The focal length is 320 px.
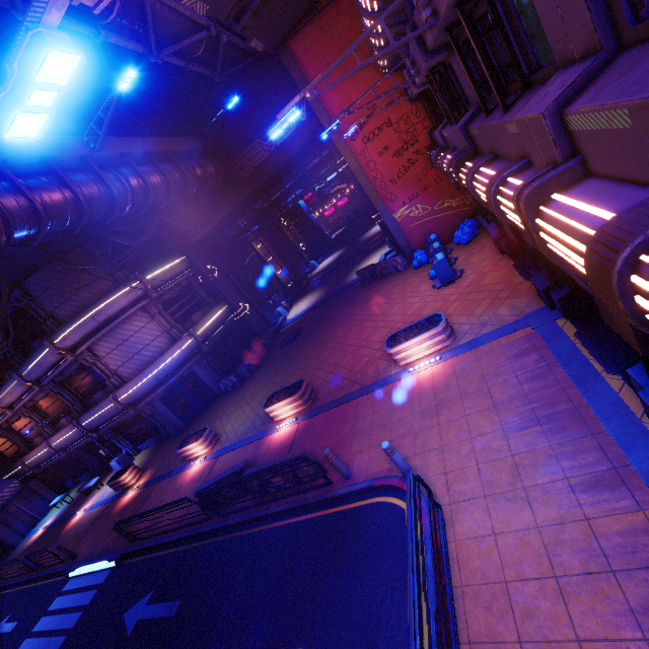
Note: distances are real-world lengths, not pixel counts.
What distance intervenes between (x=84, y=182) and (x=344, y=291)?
1612cm

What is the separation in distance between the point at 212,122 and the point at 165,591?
2118cm

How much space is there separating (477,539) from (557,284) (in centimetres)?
659

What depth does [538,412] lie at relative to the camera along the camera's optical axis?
6.84 m

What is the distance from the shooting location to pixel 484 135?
6.18 m

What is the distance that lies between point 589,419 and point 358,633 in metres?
5.79

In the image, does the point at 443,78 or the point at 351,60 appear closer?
the point at 443,78

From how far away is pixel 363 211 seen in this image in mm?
60125

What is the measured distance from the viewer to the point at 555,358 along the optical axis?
7656 millimetres

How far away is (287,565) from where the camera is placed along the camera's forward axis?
8.00m

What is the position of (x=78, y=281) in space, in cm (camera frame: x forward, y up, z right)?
(1864, 248, -1413)

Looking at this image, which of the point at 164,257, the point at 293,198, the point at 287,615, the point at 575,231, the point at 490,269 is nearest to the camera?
the point at 575,231

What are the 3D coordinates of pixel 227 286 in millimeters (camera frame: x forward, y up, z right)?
(26453, 3100, -7895)

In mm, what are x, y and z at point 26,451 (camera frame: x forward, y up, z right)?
(26578, -10424, -24377)

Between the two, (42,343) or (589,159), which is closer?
(589,159)

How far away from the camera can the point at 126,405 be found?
65.6 ft

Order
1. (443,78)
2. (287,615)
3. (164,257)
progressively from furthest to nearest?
(164,257) → (443,78) → (287,615)

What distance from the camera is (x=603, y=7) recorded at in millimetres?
2684

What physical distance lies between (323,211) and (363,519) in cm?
6842

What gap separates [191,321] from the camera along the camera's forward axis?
76.2 feet

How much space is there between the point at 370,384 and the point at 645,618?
8204 millimetres

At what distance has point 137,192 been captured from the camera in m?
13.5
